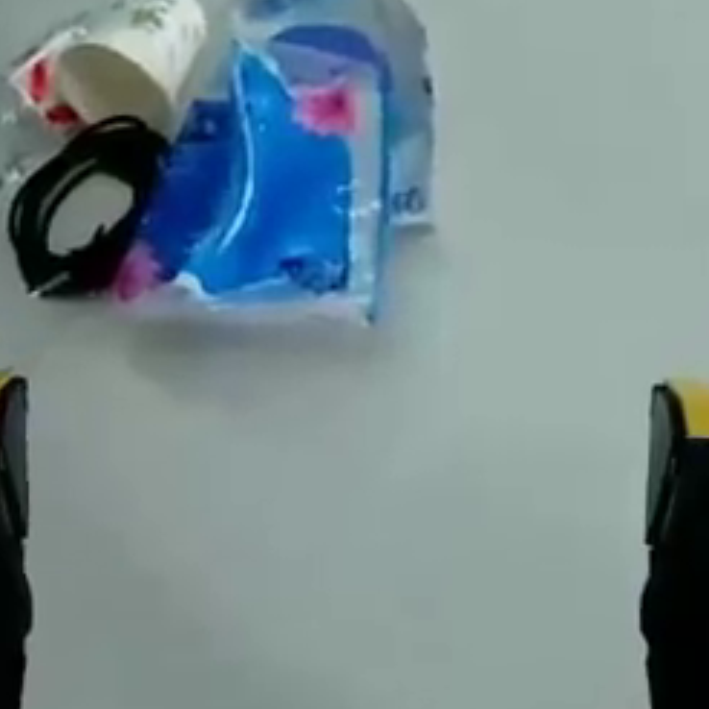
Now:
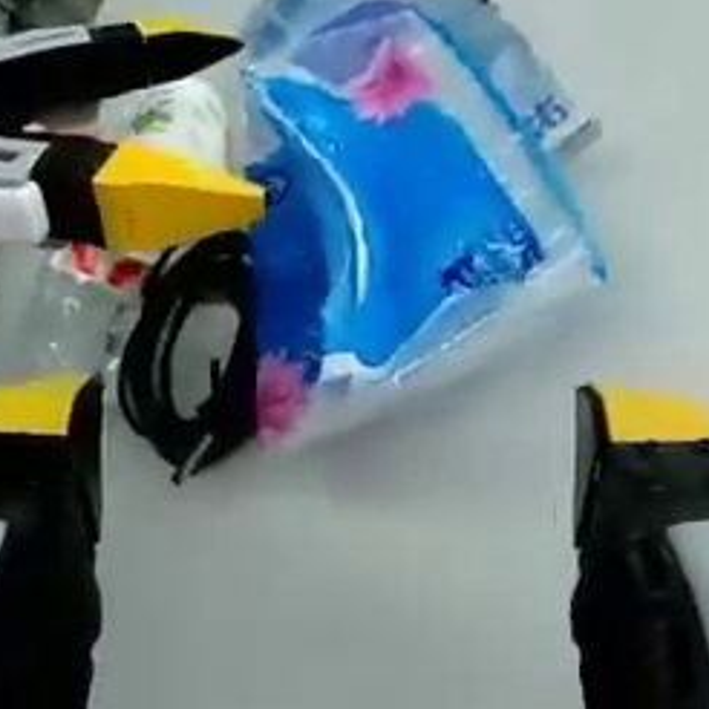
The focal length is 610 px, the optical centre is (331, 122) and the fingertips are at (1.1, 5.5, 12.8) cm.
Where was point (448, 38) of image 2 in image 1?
[385, 103]
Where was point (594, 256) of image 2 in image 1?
[372, 307]
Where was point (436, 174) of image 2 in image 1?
[317, 192]
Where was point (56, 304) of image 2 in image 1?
out of view
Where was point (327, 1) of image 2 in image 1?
[326, 7]
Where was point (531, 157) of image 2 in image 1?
[378, 223]
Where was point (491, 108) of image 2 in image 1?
[377, 173]
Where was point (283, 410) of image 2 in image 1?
[133, 288]
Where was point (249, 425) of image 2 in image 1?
[103, 283]
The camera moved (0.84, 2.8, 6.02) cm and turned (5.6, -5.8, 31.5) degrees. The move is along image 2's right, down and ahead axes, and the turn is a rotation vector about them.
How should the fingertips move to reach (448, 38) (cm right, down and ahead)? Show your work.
Match in image 1: (385, 103)
Lens distortion: small
Without the rotation = (385, 103) rotated by (-5.6, 5.8, -31.5) degrees = (443, 117)
Disparity in y = 117 - 38 = 79 px
Pixels from centre = 117 - 122 = -5 px
Depth = (focal length * move down - pixels from centre * move ahead) / disparity = (610 * 2.8 - (-5) * 6.02) / 79 = (1708 - (-30.1)) / 79 = 1738.1 / 79 = 22.0 cm
Right of the camera = (x - centre x) * depth / focal length = (448 - 331) * 22.0 / 610 = 4.2 cm
Down from the camera = (y - centre y) * depth / focal length = (38 - 122) * 22.0 / 610 = -3.0 cm
From the fingertips = (right, down, depth) - fingertips = (4.2, -3.0, 22.0) - (1.1, 5.5, 12.8) = (3.1, -8.5, 9.2) cm
If I closed now, would that point be between the fingertips? no
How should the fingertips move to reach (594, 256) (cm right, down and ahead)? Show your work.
Match in image 1: (372, 307)
Lens distortion: noticeable, but triangulation still works here
Without the rotation = (372, 307) rotated by (-5.6, 5.8, -31.5) degrees = (547, 307)
Disparity in y = 307 - 256 = 51 px
Pixels from centre = 307 - 122 = 185 px
Depth = (focal length * move down - pixels from centre * move ahead) / disparity = (610 * 2.8 - 185 * 6.02) / 51 = (1708 - 1113.7) / 51 = 594.3 / 51 = 11.7 cm
Right of the camera ~ 5.5 cm
Down from the camera ~ 2.8 cm
From the fingertips = (right, down, depth) - fingertips = (5.5, 2.8, 11.7) - (1.1, 5.5, 12.8) = (4.4, -2.7, -1.1) cm
If I closed now, would that point be between the fingertips? no
